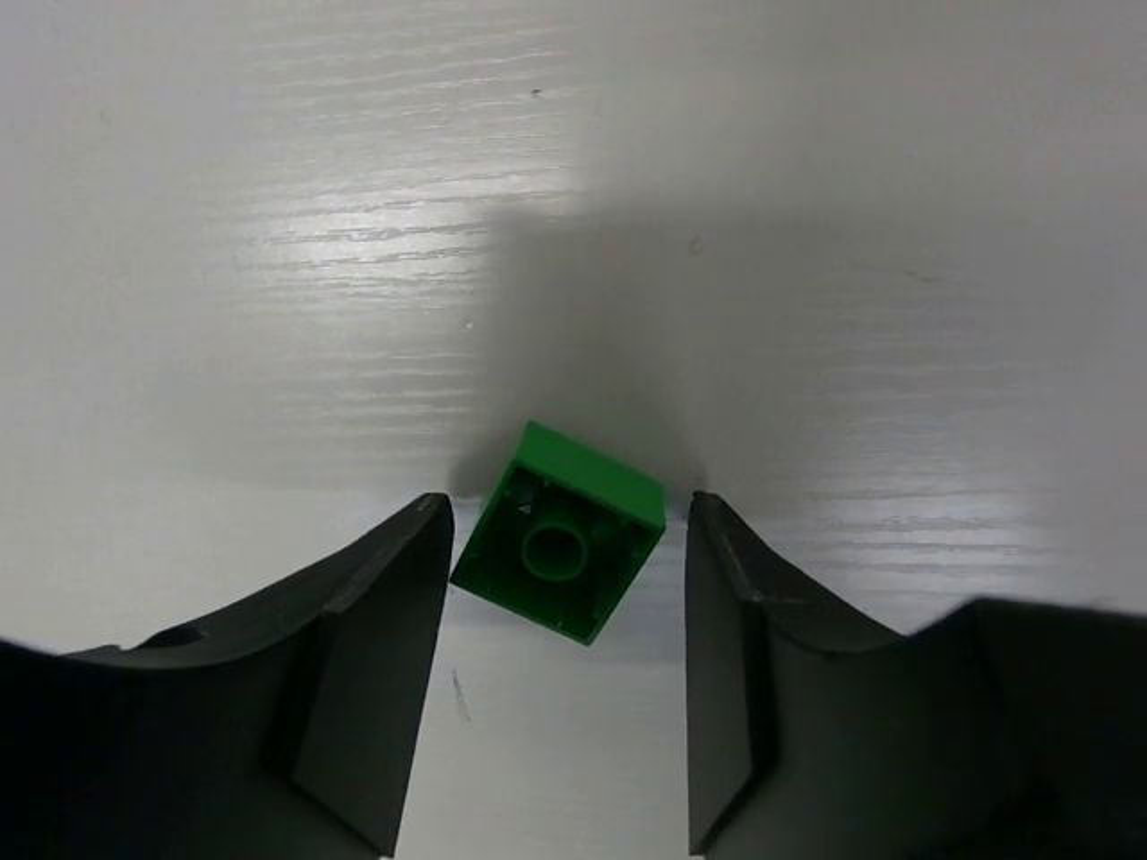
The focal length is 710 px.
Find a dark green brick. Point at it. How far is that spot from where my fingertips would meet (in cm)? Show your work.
Where the fingertips would meet: at (544, 515), depth ~ 14.9 cm
Dark green brick: at (570, 524), depth ~ 13.4 cm
Forward = object depth - fingertip depth = 13.4 - 14.9 = -1.5 cm
Right of the fingertips ~ 0.6 cm
Down from the fingertips ~ 0.0 cm
Total distance = sqrt(forward**2 + right**2 + down**2) = sqrt((-1.5)**2 + 0.6**2 + 0.0**2) = 1.6 cm
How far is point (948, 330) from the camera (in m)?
0.135
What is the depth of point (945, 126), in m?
0.122
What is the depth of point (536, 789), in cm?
19.1
